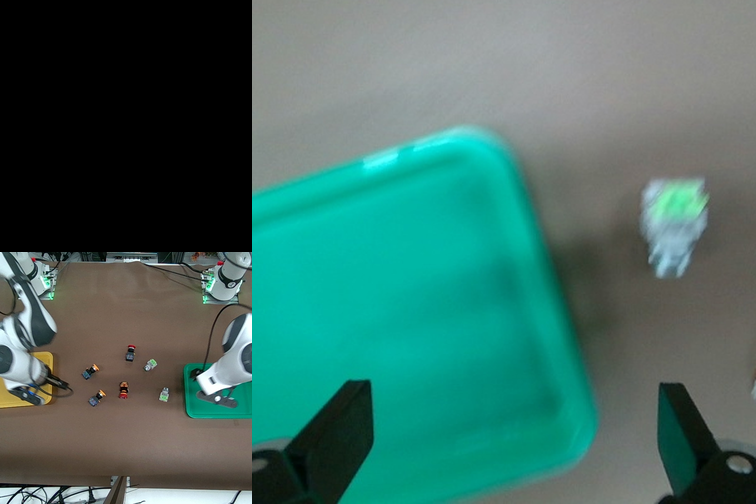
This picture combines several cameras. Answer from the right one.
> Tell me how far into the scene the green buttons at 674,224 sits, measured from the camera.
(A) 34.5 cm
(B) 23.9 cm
A
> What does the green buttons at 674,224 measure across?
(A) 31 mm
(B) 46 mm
B
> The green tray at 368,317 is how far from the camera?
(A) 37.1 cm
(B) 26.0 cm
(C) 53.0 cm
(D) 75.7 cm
A
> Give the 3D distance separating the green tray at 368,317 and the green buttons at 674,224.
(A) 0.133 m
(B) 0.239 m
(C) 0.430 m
B
